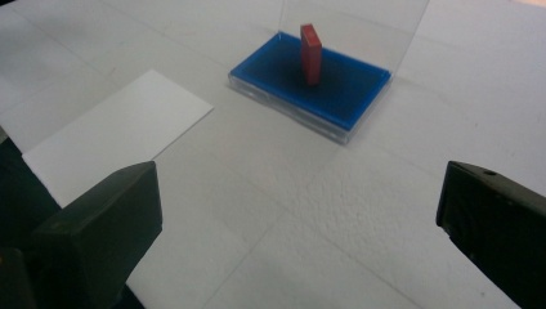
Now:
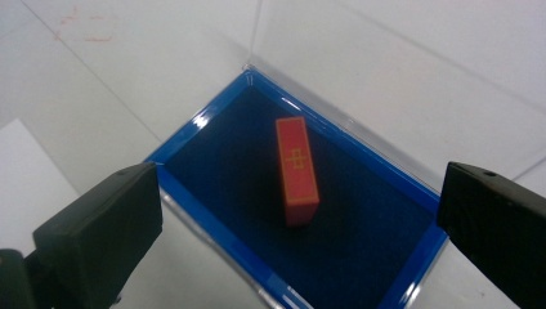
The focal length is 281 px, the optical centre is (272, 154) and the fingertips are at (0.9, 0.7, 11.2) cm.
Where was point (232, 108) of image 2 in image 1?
[272, 49]
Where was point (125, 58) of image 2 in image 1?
[205, 40]
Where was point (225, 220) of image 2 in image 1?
[276, 86]
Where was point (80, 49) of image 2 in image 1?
[179, 39]
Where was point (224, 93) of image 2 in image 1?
[267, 43]
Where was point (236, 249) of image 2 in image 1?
[283, 95]
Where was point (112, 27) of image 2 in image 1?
[194, 28]
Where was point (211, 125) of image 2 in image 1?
[262, 55]
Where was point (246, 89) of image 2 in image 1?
[278, 41]
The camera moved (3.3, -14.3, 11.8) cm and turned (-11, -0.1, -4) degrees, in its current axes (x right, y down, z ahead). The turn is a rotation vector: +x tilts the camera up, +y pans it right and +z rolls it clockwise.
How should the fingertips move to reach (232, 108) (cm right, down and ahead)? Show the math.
In image 1: (272, 49)
Lens distortion: small
Corrected for the turn = (272, 49) rotated by (11, 0.1, 4) degrees = (283, -18)
Disparity in y = -18 - 108 = -126 px
Pixels from centre = -18 - 154 = -172 px
Depth = (focal length × move down - pixels from centre × move ahead) / disparity = (281 × (-14.3) - (-172) × 11.8) / (-126) = (-4018.3 - (-2029.6)) / (-126) = -1988.7 / (-126) = 15.8 cm
Right of the camera = (x - centre x) × depth / focal length = (232 - 272) × 15.8 / 281 = -2.2 cm
Down from the camera = (y - centre y) × depth / focal length = (108 - 154) × 15.8 / 281 = -2.6 cm
From the fingertips = (right, down, depth) - fingertips = (-2.2, -2.6, 15.8) - (0.9, 0.7, 11.2) = (-3.1, -3.3, 4.6) cm
Between the fingers? no
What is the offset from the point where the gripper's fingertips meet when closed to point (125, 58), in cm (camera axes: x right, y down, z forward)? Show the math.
In image 1: (205, 40)
Lens distortion: small
Corrected for the turn = (205, 40) rotated by (11, 0.1, 4) degrees = (209, -34)
Disparity in y = -34 - 58 = -92 px
Pixels from centre = -34 - 154 = -188 px
Depth = (focal length × move down - pixels from centre × move ahead) / disparity = (281 × (-14.3) - (-188) × 11.8) / (-92) = (-4018.3 - (-2218.4)) / (-92) = -1799.9 / (-92) = 19.6 cm
Right of the camera = (x - centre x) × depth / focal length = (125 - 272) × 19.6 / 281 = -10.3 cm
Down from the camera = (y - centre y) × depth / focal length = (58 - 154) × 19.6 / 281 = -6.7 cm
From the fingertips = (right, down, depth) - fingertips = (-10.3, -6.7, 19.6) - (0.9, 0.7, 11.2) = (-11.2, -7.4, 8.4) cm
Between the fingers? no
